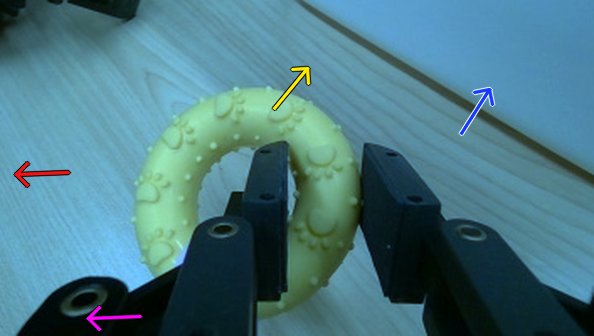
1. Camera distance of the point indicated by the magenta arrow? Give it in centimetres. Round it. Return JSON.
{"value_cm": 5}
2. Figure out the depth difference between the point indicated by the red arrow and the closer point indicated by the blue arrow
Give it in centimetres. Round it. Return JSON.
{"value_cm": 4}
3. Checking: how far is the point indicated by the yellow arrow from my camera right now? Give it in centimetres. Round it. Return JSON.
{"value_cm": 20}
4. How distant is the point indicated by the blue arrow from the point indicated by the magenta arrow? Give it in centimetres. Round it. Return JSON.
{"value_cm": 16}
